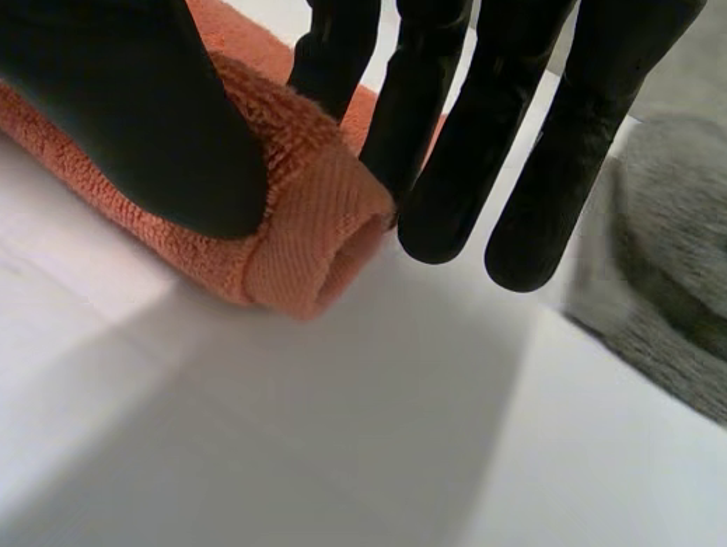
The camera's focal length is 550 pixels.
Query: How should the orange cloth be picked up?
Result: Pinch a folded edge gently
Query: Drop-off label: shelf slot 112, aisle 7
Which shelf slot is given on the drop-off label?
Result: Slot 112
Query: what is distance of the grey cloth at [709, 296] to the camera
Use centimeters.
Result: 18.5
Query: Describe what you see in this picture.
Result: A black robotic hand is touching a folded orange cloth on a white surface, with a fuzzy grey fabric item off to the right.
